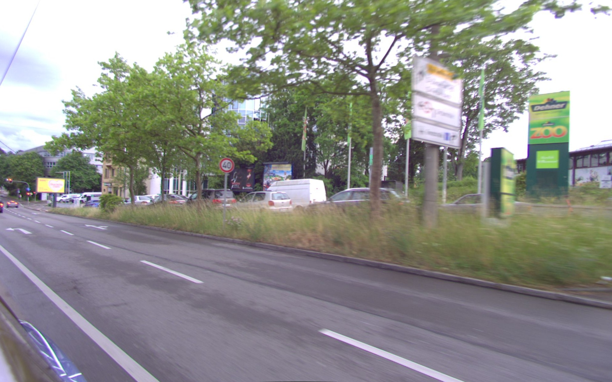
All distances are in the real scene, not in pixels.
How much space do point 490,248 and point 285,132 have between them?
2640 cm

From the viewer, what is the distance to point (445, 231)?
7.46 meters

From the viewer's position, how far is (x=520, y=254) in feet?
19.7

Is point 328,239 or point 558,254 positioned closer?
point 558,254

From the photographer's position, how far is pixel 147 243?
11943mm

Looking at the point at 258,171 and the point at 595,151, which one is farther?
the point at 595,151

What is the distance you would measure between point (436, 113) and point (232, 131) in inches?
463

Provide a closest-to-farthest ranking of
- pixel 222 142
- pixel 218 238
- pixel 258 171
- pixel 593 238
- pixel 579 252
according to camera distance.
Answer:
pixel 579 252
pixel 593 238
pixel 218 238
pixel 222 142
pixel 258 171

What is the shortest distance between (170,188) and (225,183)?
60.3 feet

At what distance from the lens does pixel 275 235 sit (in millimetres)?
10463

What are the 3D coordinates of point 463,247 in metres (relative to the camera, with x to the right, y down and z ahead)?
(3.43, 1.18, 6.70)

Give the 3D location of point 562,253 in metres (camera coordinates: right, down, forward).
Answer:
(4.62, 1.09, 5.62)

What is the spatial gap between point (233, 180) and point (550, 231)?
30.2 m

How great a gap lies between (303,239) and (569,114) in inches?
715

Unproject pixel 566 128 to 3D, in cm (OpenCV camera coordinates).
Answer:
(1502, -340, 1797)

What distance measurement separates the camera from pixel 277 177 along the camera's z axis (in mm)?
29641

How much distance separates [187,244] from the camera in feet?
37.3

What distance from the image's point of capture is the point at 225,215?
14.5 metres

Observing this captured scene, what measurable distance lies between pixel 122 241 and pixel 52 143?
13.3m

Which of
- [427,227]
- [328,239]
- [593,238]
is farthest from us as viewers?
[328,239]

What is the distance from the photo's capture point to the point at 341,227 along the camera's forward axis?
9.40 m

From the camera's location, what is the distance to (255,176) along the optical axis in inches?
1256

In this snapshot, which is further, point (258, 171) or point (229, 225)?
point (258, 171)
